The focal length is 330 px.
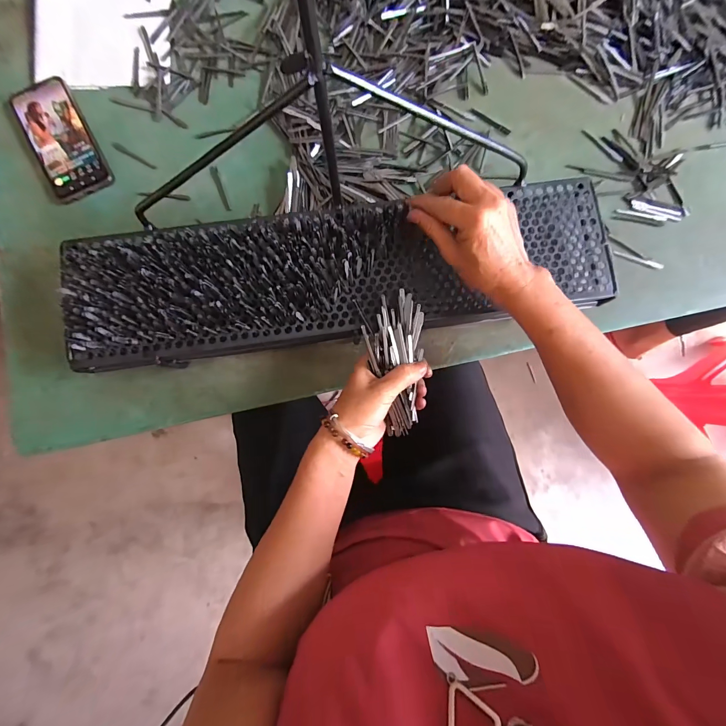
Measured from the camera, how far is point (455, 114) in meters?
0.447

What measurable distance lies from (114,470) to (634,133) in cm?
143.6

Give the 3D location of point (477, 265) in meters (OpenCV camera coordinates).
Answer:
(0.106, -0.089, 0.299)

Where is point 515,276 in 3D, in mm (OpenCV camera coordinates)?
(140, -79, 296)

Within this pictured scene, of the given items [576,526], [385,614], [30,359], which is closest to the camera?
[385,614]

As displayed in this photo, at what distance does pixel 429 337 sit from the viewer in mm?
433

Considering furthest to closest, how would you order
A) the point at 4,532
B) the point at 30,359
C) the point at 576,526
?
the point at 4,532 → the point at 576,526 → the point at 30,359

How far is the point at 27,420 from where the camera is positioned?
1.391 ft

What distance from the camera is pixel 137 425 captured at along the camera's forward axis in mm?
423

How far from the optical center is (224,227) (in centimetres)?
36.1

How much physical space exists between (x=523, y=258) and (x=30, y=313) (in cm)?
58.0

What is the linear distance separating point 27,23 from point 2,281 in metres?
0.374

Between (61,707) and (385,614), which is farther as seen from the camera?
(61,707)

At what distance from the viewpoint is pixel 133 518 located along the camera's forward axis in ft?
3.435

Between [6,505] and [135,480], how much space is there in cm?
43.3

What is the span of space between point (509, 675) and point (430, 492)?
0.808 feet

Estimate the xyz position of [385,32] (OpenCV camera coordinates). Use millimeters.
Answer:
(32, -464, 455)

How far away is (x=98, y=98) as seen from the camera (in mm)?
457

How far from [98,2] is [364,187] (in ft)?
1.536

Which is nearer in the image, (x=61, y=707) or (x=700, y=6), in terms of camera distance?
(x=700, y=6)

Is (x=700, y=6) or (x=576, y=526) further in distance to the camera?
(x=576, y=526)

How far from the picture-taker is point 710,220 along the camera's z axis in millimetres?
437

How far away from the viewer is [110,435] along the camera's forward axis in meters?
0.421
